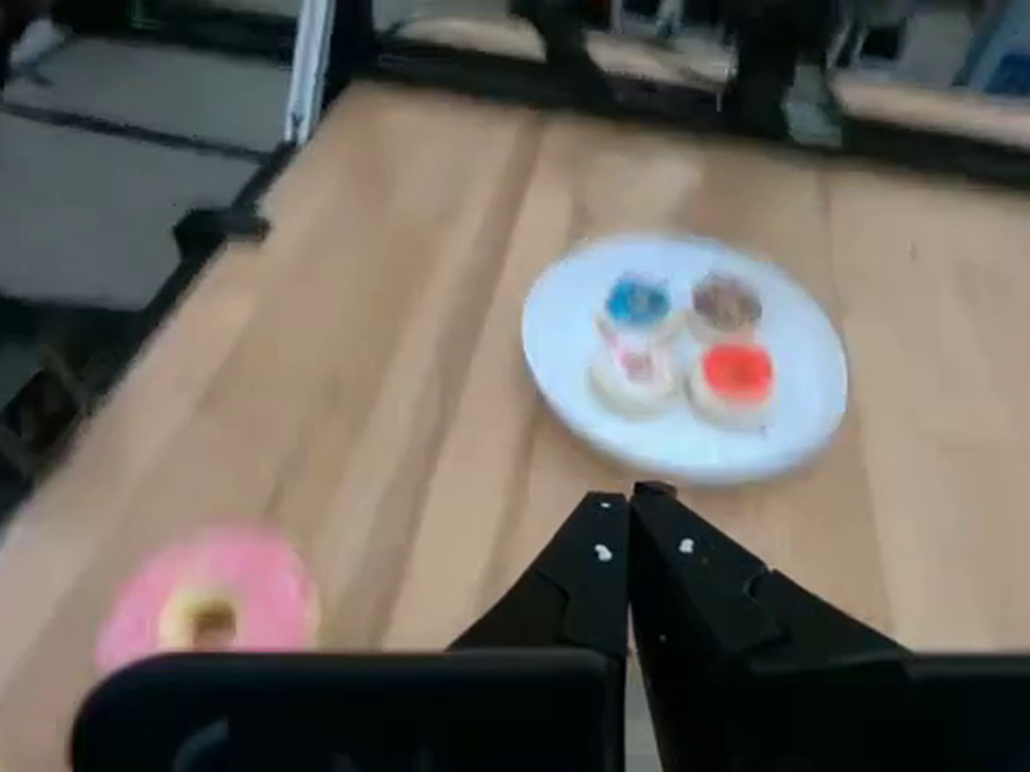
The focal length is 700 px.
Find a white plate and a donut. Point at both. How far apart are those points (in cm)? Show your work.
White plate: at (689, 451), depth ≈ 37.4 cm
Donut: at (217, 597), depth ≈ 28.1 cm
Gap across the image ≈ 21.6 cm
Depth gap = 37.4 - 28.1 = 9.3 cm
Straight-line distance = √(gap across the image² + depth gap²) = √(21.6² + 9.3²) = 23.5 cm
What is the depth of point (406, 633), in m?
0.304
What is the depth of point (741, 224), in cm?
54.0
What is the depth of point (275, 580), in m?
0.286
